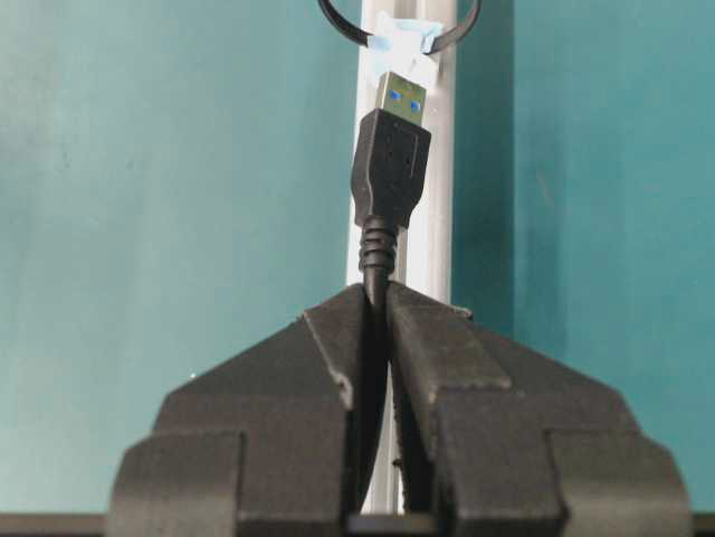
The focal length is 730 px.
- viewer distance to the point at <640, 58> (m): 0.24
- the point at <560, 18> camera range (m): 0.25
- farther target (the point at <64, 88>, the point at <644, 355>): point at <64, 88>
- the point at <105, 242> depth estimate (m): 0.24
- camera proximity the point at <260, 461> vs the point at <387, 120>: point at <260, 461>
